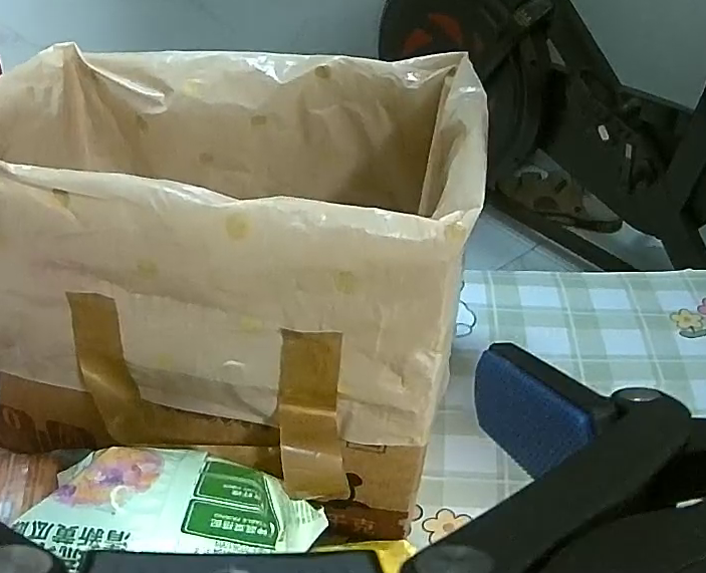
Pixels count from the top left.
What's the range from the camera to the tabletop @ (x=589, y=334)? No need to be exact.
0.59 m
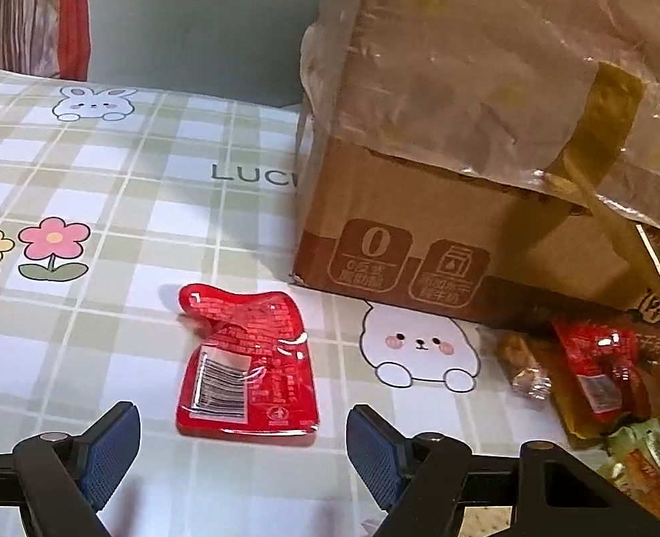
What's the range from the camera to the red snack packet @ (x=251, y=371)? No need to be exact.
0.21 m
